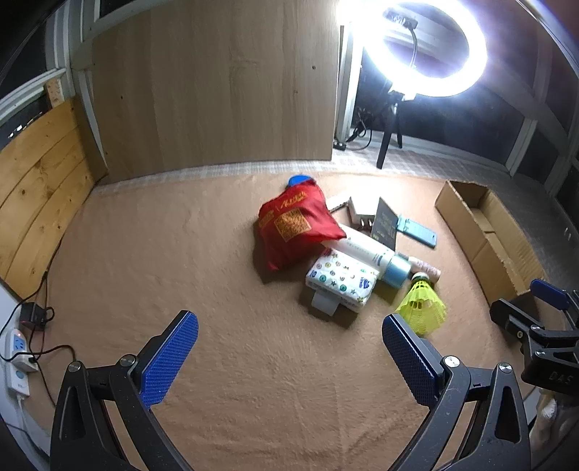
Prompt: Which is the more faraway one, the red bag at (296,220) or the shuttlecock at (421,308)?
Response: The red bag.

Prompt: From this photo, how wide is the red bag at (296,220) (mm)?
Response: Around 90 millimetres.

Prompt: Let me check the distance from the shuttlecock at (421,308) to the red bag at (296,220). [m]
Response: Around 0.179 metres.

